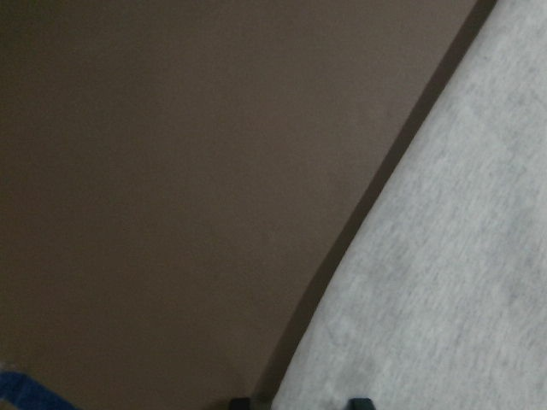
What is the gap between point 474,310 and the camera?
17.0 centimetres

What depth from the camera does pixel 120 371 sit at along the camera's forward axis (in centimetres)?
14.0

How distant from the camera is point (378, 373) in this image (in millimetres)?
156

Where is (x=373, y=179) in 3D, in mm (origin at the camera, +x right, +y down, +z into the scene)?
(43, -12, 171)

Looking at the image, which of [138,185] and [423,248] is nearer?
[138,185]

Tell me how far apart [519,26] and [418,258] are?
4.81 inches

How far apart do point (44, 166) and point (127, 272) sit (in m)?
0.048

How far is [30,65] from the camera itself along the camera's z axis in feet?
0.465

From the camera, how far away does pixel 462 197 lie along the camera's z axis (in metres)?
0.173

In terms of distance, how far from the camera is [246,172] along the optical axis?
158mm

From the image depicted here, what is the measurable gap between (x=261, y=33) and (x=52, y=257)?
0.386ft

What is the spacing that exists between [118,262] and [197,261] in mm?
28

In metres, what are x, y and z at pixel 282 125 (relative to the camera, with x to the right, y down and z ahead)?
(0.004, -0.033, 0.163)

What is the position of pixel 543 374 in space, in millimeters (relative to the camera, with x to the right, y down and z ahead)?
(118, 73, 173)

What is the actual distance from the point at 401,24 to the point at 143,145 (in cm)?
12.7

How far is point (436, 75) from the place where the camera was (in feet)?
0.602

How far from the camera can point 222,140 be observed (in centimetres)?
15.6

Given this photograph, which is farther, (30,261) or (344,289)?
(344,289)

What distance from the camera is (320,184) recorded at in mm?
165

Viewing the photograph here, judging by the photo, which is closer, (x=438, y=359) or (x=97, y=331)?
(x=97, y=331)

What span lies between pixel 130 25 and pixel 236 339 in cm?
12.7
